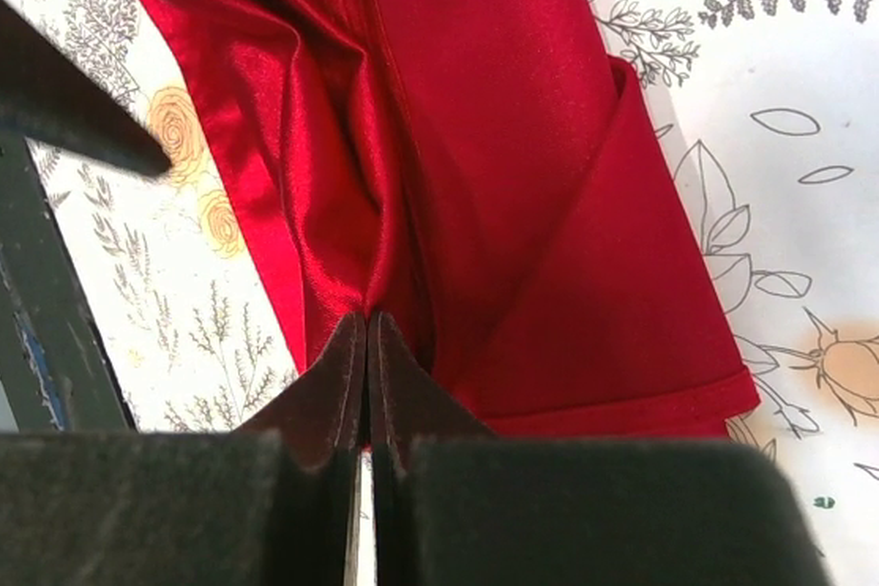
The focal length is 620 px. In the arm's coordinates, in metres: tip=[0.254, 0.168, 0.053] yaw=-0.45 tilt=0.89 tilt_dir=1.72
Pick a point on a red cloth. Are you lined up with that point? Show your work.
Red cloth: pixel (434, 147)
Where the gripper would land if it went straight down: (435, 300)
Gap right in the picture ≈ -0.003 m
Gap up in the picture ≈ 0.042 m
Picture right, in the arm's axes = (cos(yaw), sin(yaw)) = (cos(-0.45), sin(-0.45)) = (0.900, -0.435)
Picture up, in the arm's axes = (-sin(yaw), cos(yaw)) = (0.435, 0.900)
Move = gap right · picture right + gap up · picture up = -0.003 · (0.900, -0.435) + 0.042 · (0.435, 0.900) = (0.016, 0.039) m
New position = tip + move = (0.254, 0.168) + (0.016, 0.039) = (0.270, 0.207) m
Length of the move = √(0.016² + 0.039²) = 0.042 m
Lined up (within 0.02 m)? 0.042 ≥ 0.02, so no
